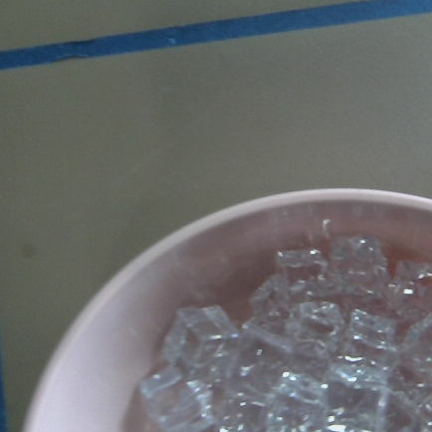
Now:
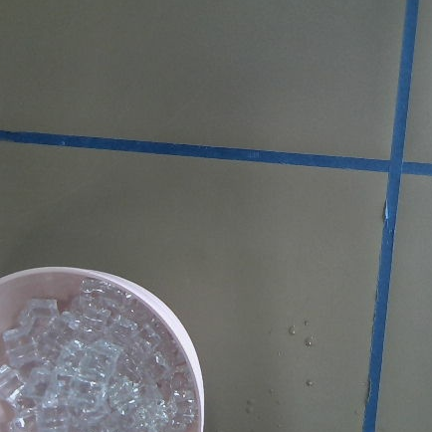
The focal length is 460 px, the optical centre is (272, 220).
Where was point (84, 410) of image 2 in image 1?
out of view
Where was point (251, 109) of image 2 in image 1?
out of view
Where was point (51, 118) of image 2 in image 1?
[145, 5]
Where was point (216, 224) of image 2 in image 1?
out of view
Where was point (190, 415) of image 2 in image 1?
out of view
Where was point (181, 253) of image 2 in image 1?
[413, 189]
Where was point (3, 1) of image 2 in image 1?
out of view
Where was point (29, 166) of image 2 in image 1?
[120, 93]
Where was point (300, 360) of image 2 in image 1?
out of view
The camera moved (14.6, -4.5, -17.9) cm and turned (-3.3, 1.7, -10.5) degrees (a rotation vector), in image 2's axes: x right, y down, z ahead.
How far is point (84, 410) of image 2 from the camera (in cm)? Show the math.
Match in image 1: out of view, so can't triangulate
Depth ≈ 37.2 cm
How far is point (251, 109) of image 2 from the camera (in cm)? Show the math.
Match in image 1: out of view, so can't triangulate
Depth ≈ 39.7 cm
